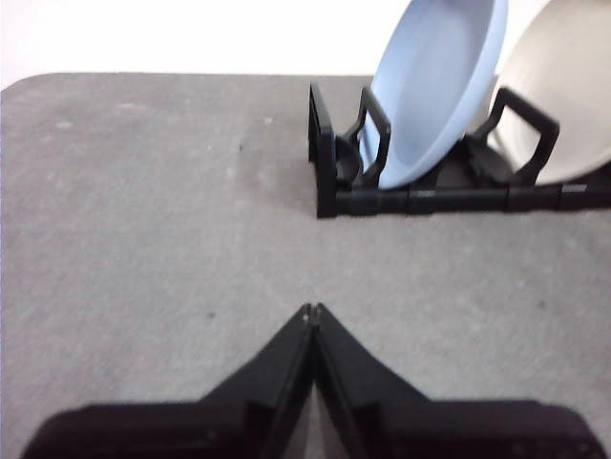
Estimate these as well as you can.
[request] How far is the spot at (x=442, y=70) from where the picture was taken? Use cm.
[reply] Approximately 36.3 cm.
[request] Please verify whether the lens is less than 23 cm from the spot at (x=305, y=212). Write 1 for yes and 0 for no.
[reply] 0
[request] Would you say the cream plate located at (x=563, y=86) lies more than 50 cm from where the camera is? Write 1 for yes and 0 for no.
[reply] 0
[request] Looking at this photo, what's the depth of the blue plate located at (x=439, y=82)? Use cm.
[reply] Approximately 36.4 cm.
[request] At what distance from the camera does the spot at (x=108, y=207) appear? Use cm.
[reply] Approximately 36.1 cm.
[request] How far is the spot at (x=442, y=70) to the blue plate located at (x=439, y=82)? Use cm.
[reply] Approximately 1.0 cm.
